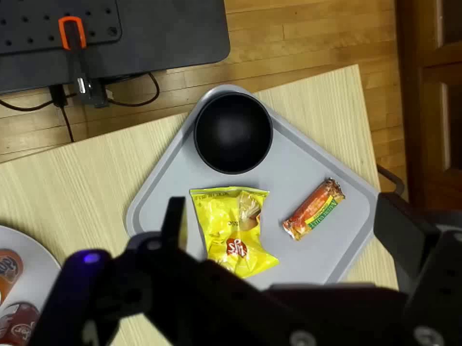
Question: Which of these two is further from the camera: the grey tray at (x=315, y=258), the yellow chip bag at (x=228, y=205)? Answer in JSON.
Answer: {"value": "grey tray"}

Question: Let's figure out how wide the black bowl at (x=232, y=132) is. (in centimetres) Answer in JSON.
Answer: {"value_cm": 12}

